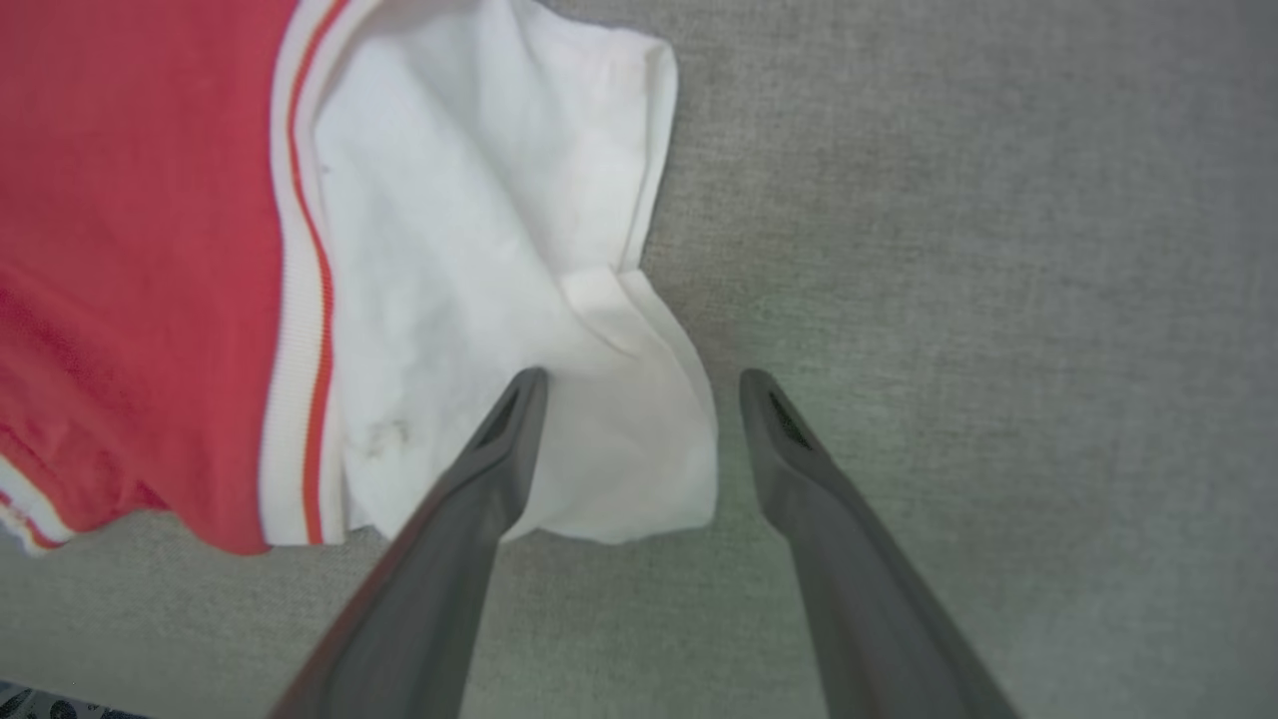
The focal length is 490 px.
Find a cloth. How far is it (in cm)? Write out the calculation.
Position in the image: (499, 111)
Endpoints: (336, 286), (637, 260)
Size in pixels = √((637 − 336)² + (286 − 260)²) = 302 px
Physical size ≈ 6.4 cm
Distance from the camera = focal length × physical size / size in pixels = 490 × 6.4 / 302 = 10.4 cm
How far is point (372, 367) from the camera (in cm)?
10.3
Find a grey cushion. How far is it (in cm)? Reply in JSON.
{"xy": [964, 236], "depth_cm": 11.3}
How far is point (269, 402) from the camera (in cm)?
10.9
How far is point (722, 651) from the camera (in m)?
0.121
